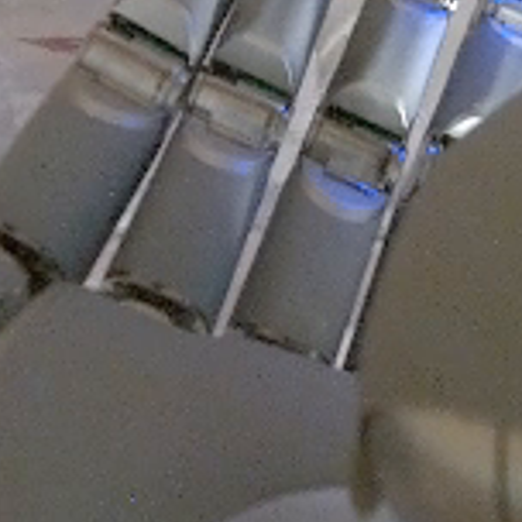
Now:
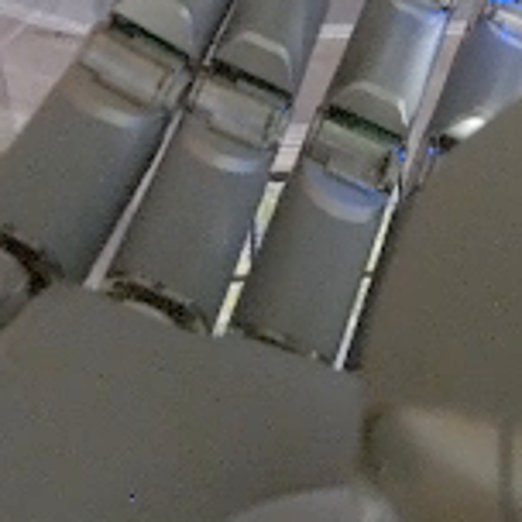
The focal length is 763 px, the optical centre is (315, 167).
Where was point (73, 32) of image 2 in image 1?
hidden
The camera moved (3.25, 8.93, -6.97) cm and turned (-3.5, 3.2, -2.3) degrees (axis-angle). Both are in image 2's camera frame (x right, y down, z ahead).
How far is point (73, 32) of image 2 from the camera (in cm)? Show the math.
Match in image 1: hidden, so can't triangulate
Depth ≈ 52.7 cm
